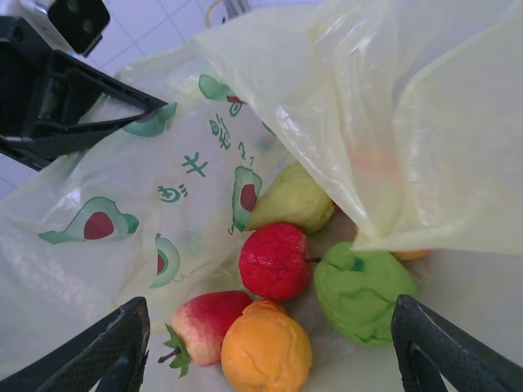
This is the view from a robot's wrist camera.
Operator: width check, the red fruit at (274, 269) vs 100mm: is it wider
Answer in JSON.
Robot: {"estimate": false}
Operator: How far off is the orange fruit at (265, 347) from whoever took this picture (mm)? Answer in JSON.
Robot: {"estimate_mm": 213}
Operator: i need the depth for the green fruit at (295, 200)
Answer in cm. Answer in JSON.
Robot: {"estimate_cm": 28.5}
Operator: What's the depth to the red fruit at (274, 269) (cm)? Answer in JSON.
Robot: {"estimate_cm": 25.6}
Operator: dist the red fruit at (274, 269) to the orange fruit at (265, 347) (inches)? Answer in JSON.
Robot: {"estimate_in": 2.4}
